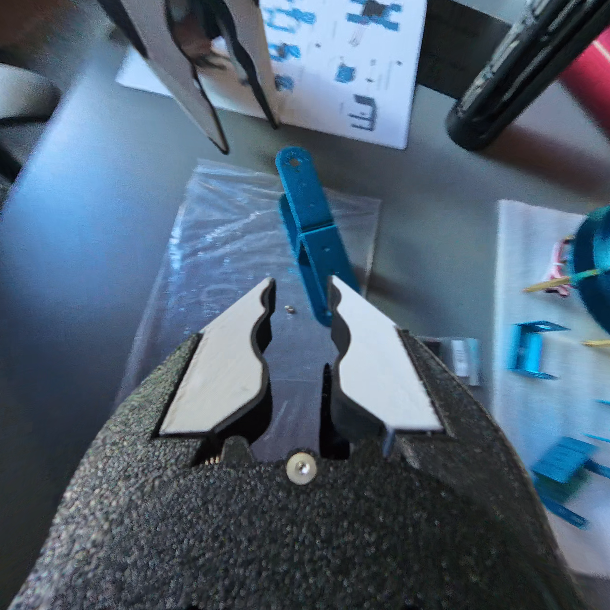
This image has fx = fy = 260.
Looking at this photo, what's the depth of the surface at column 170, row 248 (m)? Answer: The camera is 0.222 meters from the surface at column 170, row 248.
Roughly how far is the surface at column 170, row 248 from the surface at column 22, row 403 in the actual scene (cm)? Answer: About 15.7 centimeters apart.
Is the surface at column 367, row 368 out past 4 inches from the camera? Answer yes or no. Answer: No
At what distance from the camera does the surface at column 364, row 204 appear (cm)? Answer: It's roughly 24.5 centimeters from the lens.
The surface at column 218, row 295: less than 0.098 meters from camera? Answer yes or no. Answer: No
